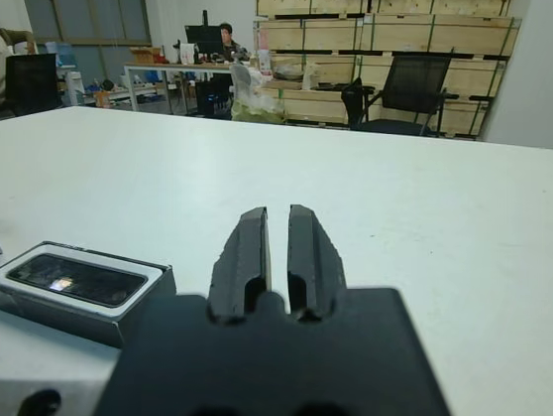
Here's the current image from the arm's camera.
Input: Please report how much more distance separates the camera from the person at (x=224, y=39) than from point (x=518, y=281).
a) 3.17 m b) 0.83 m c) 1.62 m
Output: a) 3.17 m
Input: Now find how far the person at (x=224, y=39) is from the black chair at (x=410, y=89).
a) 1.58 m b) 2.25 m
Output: b) 2.25 m
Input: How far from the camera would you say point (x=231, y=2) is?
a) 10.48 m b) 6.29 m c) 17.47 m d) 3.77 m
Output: d) 3.77 m
